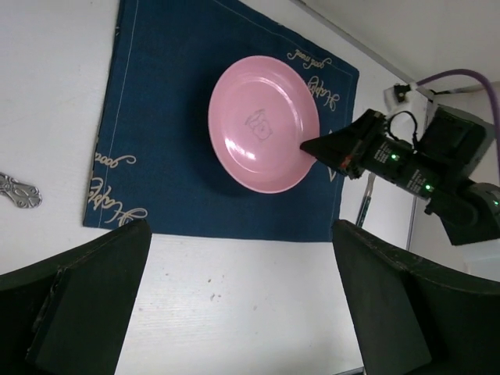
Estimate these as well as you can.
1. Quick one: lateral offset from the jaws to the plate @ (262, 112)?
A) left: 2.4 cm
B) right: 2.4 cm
B)
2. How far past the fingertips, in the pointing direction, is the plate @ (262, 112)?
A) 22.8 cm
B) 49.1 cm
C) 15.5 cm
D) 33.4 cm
D)
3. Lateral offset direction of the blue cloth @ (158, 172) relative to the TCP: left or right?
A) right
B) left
B)
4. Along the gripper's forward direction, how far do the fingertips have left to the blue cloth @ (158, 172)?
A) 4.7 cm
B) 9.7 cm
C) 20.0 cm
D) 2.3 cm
C)
